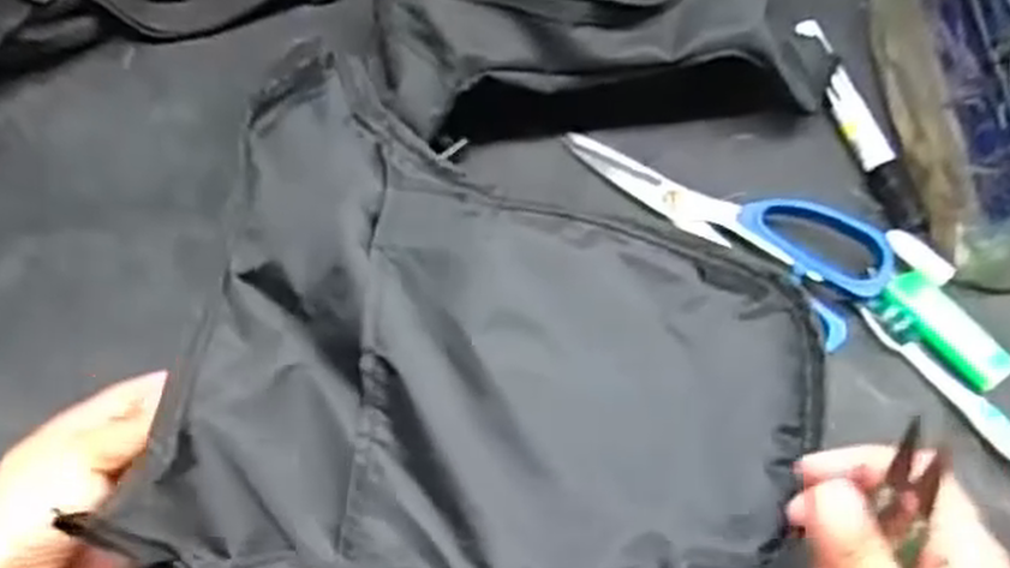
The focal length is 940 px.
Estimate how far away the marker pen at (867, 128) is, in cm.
50.9
